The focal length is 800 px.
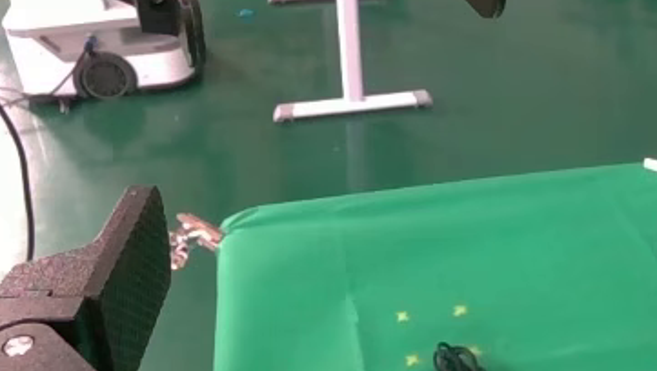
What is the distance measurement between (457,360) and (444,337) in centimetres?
3.7

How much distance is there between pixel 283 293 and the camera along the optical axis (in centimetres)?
84.2

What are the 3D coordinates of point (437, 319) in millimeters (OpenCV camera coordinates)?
(111, 134, 800)

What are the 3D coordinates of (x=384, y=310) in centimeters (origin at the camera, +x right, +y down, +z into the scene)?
(5.8, 12.7, 81.4)

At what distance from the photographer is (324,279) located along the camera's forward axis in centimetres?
85.6

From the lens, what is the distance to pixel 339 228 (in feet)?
3.03

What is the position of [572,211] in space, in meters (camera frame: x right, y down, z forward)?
(0.289, 0.031, 0.928)

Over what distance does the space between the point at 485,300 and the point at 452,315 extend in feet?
0.13

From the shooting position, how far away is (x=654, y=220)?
2.977 feet

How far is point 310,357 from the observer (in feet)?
2.52

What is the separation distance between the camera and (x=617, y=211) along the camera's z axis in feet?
3.03

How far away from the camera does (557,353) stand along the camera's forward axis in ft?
2.47

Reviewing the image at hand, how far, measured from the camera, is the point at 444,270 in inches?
33.73

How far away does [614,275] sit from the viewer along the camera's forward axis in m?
0.84
